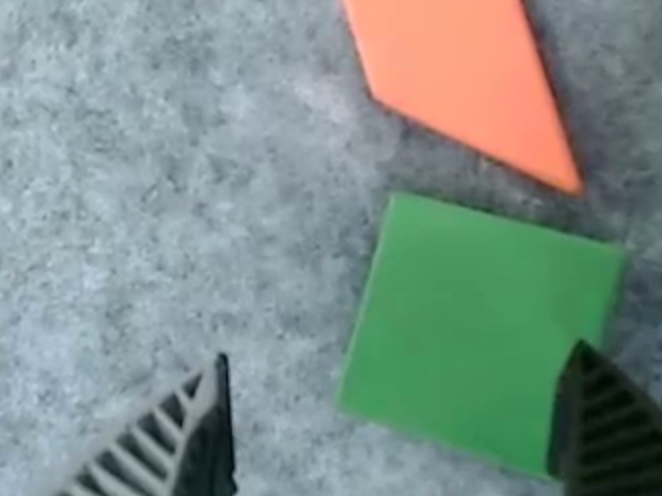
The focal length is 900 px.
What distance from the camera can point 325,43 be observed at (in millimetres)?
152

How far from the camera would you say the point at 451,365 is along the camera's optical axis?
13.5 centimetres

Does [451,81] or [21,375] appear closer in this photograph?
[451,81]

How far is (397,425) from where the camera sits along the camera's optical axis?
13.7 centimetres

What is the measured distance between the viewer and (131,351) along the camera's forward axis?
0.524 ft

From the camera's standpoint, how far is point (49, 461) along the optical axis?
163 mm

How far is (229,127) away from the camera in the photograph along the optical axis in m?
0.156

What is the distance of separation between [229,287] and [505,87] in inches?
2.24

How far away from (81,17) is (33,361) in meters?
0.063

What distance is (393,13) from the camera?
140 millimetres

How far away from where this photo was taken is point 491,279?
0.438ft

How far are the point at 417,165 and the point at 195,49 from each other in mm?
45

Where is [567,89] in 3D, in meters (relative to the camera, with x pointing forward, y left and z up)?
(0.142, -0.037, 0.025)

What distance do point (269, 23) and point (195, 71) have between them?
0.051 feet

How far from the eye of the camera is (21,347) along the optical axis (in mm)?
166

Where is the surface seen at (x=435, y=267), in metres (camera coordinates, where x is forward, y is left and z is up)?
(0.136, -0.016, -0.003)

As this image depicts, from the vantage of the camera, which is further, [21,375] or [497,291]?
[21,375]

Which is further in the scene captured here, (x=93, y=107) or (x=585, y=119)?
(x=93, y=107)

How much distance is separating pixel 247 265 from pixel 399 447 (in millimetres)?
40

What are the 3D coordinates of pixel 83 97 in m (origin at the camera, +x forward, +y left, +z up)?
(0.163, 0.045, 0.027)
